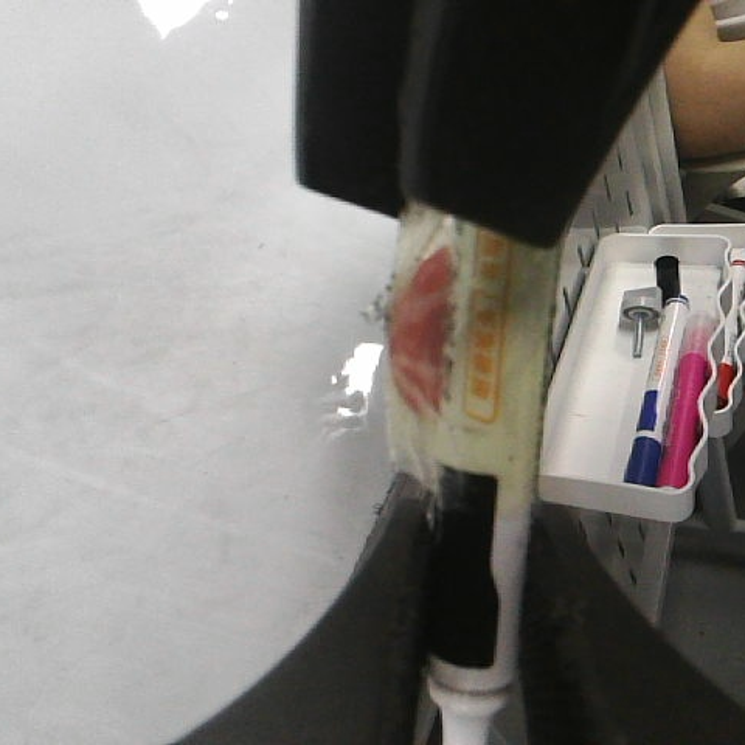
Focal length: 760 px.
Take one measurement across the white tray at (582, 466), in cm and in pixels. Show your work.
Physical size ≈ 11.0 cm
Edge pixels: (565, 343), (741, 387)
Size in the image = √((741 − 565)² + (387 − 343)²) = 181 px
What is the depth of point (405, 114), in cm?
8.2
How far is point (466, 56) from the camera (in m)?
0.074
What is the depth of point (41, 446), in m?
0.177
